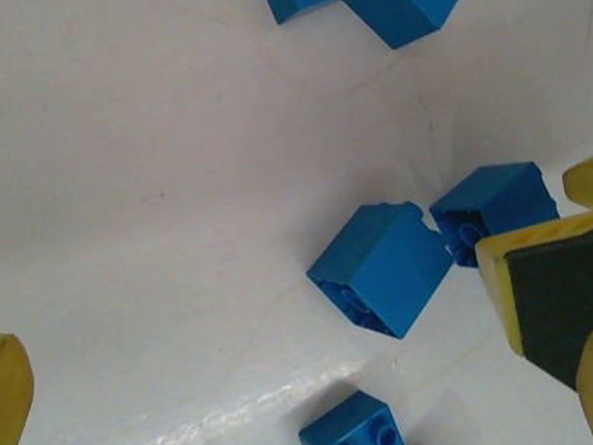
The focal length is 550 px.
Width of the lego at 385,263 please.
The span of the lego at 385,263 from edge to edge is 4.2 cm.
Compute the depth of the lego at 385,263 in camera coordinates.
The depth of the lego at 385,263 is 19.6 cm.
